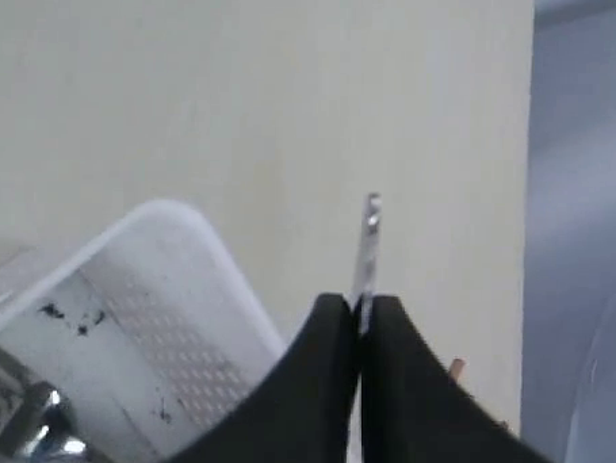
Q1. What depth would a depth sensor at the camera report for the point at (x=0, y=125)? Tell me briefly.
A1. Roughly 265 mm from the viewpoint.

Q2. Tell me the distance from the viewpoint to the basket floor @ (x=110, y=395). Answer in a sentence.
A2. The camera is 294 mm from the basket floor @ (x=110, y=395).

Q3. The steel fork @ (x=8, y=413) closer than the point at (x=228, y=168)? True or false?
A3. true

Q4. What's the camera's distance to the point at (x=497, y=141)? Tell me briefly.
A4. Roughly 551 mm.

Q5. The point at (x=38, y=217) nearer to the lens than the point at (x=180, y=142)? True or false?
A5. true

